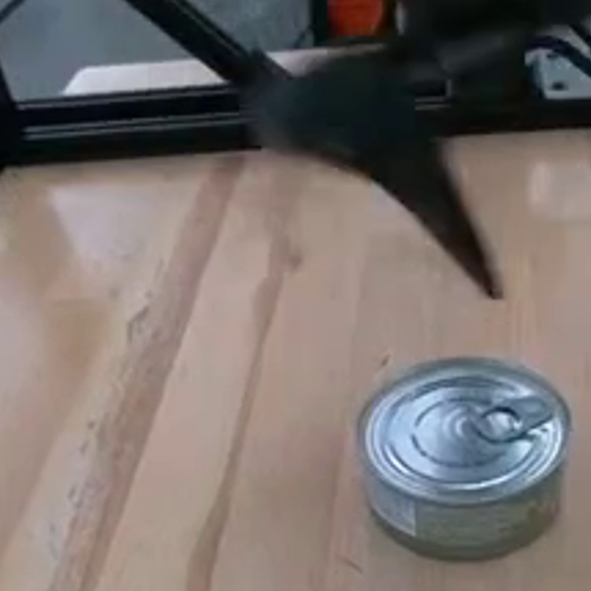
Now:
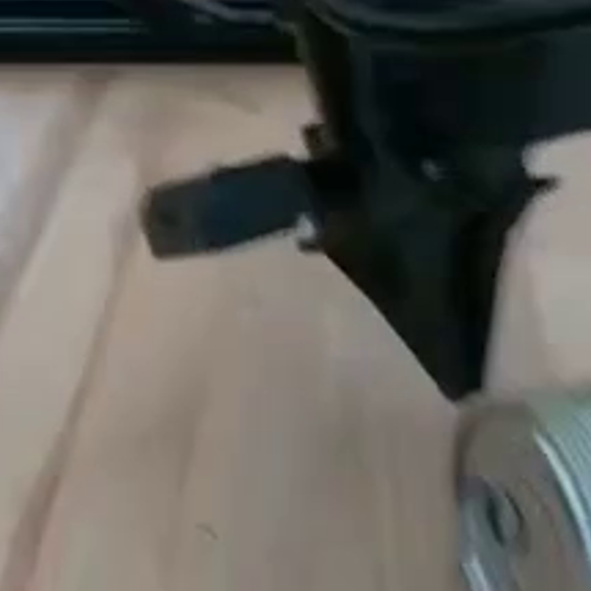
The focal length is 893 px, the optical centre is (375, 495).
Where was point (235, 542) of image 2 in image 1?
[377, 577]
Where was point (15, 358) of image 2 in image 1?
[177, 421]
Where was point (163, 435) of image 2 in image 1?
[309, 484]
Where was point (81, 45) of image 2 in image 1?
[213, 136]
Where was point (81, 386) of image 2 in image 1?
[235, 443]
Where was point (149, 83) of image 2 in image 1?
[275, 166]
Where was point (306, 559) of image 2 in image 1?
[440, 590]
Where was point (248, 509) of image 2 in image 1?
[387, 547]
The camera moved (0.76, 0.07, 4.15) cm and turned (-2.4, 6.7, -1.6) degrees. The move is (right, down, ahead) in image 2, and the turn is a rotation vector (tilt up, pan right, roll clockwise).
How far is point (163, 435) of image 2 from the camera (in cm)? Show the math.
Same point in image 1: (309, 484)
Lens distortion: small
Without the rotation = (309, 484) rotated by (2.4, -6.7, 1.6) degrees = (203, 443)
Parallax in x = 203 - 163 = 40 px
Pixels from centre = 203 - 375 = -172 px
Depth = (focal length * move right - pixels from centre * move ahead) / parallax = (893 * 0.76 - (-172) * 4.15) / 40 = (678.68 - (-713.8)) / 40 = 1392.48 / 40 = 34.8 cm
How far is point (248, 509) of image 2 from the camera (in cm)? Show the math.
Same point in image 1: (387, 547)
Lens distortion: small
Without the rotation = (387, 547) rotated by (2.4, -6.7, 1.6) degrees = (281, 509)
Parallax in x = 281 - 248 = 33 px
Pixels from centre = 281 - 375 = -94 px
Depth = (focal length * move right - pixels from centre * move ahead) / parallax = (893 * 0.76 - (-94) * 4.15) / 33 = (678.68 - (-390.1)) / 33 = 1068.78 / 33 = 32.4 cm
